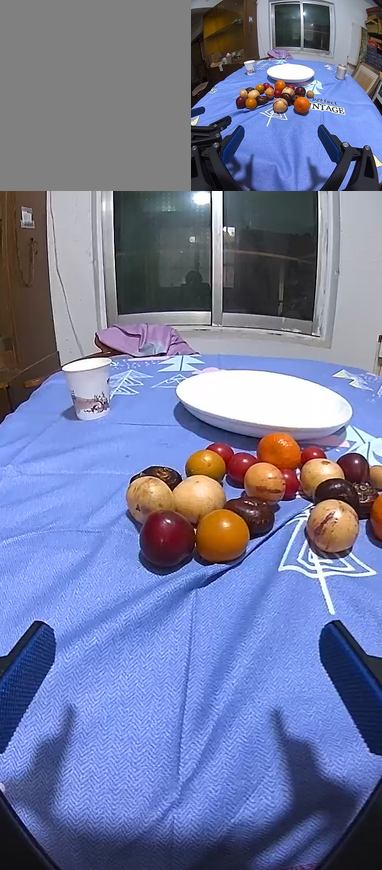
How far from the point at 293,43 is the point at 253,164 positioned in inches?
70.35

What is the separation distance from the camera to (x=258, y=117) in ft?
0.79

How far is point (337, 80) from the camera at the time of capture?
47.3cm

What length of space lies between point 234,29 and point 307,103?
76.29 inches

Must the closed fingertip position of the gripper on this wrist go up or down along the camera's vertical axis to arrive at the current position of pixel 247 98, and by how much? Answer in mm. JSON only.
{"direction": "up", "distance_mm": 34}

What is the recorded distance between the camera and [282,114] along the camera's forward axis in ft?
0.86

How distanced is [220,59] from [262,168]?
7.200 ft

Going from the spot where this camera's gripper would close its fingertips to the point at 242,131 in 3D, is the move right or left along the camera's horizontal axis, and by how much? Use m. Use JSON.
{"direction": "left", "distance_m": 0.050}

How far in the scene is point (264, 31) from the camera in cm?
131.2

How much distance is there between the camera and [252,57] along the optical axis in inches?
54.40

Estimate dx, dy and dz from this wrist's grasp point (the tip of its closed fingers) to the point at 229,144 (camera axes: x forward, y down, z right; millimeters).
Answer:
(-63, 3, -48)

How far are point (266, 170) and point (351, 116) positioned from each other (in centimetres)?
29.2

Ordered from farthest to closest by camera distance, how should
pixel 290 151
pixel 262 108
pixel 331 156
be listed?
pixel 262 108
pixel 290 151
pixel 331 156

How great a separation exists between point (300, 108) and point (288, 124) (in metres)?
0.06

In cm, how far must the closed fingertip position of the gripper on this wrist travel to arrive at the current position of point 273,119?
12.2

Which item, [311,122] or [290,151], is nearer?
[290,151]

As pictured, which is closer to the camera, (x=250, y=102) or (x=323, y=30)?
(x=250, y=102)

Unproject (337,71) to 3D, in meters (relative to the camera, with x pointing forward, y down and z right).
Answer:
(0.487, -0.152, 0.316)

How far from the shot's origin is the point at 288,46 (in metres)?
1.56

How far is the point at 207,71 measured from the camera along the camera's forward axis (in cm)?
127.7

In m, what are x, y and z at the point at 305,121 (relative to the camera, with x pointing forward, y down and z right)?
(0.239, 0.070, 0.052)

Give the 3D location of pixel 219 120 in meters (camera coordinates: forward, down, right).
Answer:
(0.113, 0.039, -0.110)

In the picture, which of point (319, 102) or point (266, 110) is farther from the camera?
point (319, 102)

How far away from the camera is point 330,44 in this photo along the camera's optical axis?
132.9 centimetres

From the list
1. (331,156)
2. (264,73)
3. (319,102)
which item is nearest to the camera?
(331,156)

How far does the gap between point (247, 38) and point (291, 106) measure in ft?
4.53

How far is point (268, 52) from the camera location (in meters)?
1.30
